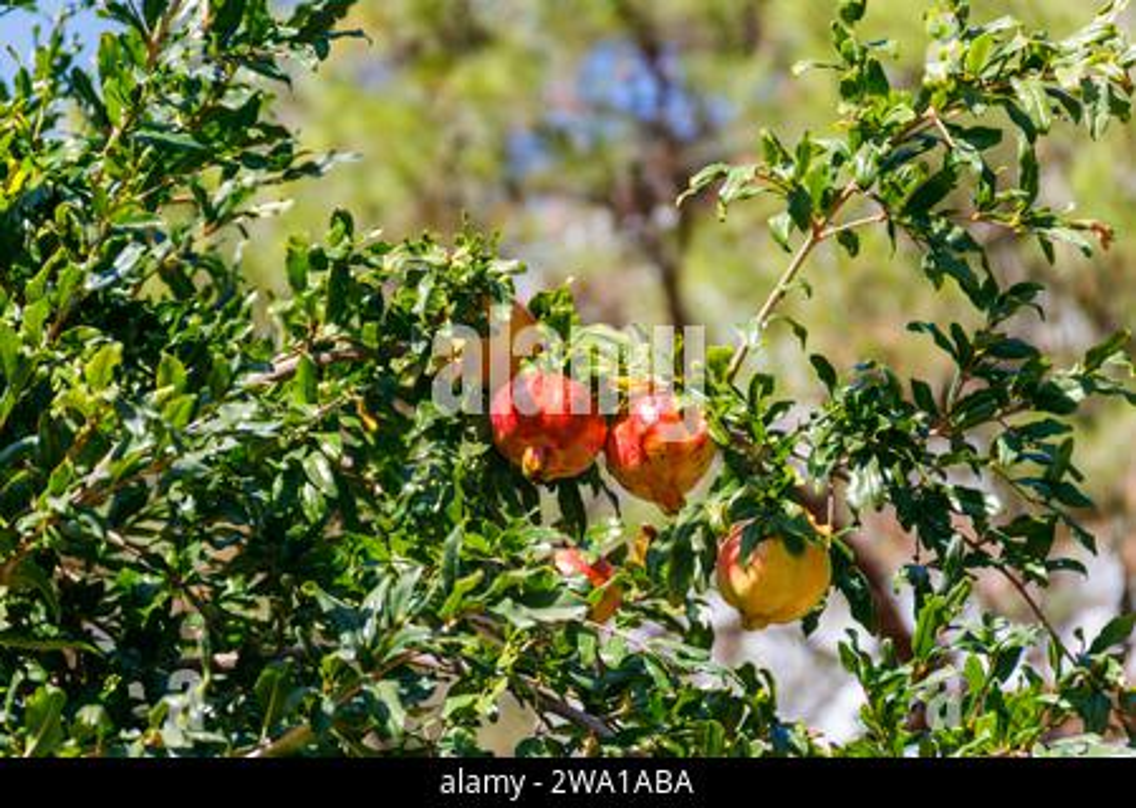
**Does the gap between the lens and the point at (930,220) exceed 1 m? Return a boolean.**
True

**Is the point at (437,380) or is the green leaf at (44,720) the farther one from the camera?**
point at (437,380)

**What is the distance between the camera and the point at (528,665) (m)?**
1.92

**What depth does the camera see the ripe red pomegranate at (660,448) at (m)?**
2.02

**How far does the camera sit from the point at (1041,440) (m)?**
2.07

